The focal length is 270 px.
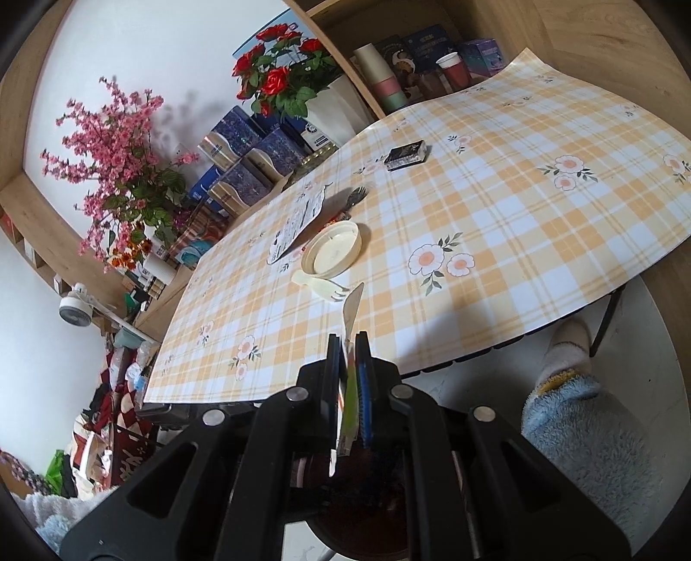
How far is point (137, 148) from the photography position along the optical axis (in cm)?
79.8

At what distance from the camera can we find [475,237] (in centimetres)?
23.5

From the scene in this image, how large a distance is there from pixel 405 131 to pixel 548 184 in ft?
1.173

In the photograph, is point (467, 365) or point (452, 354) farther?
point (467, 365)

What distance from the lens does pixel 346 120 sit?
0.592 meters

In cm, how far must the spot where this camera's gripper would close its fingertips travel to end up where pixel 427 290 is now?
13.1

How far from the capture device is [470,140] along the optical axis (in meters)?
0.336

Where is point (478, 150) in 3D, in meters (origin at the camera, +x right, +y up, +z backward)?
(0.185, 0.176, -0.309)

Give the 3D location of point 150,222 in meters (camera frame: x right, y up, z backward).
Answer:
(-0.961, 0.270, -1.035)

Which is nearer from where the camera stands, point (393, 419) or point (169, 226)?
point (393, 419)

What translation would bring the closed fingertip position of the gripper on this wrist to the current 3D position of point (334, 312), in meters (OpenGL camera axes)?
(-0.014, -0.002, -0.161)

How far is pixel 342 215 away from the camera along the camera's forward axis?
1.326 feet

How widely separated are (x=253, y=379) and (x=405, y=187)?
0.329 m

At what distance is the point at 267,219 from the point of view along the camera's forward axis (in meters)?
0.620

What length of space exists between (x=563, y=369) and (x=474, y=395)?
250 millimetres

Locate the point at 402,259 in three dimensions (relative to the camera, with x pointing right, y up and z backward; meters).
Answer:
(0.060, 0.019, -0.277)

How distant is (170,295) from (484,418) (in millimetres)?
1399

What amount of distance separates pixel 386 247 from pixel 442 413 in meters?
0.249

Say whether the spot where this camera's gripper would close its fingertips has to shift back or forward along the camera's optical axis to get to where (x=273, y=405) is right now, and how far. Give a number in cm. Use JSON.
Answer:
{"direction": "back", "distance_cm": 5.8}

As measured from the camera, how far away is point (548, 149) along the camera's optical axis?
0.760ft

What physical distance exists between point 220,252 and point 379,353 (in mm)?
657

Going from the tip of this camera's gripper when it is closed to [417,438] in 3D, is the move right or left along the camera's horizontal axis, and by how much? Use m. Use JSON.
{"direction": "right", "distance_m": 0.017}

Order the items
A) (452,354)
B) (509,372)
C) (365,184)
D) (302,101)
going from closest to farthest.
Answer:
(452,354), (365,184), (302,101), (509,372)

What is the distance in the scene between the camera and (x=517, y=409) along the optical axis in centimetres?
47.0

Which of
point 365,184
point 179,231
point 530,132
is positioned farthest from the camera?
point 179,231

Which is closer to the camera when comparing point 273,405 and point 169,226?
point 273,405

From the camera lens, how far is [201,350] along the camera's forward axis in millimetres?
437
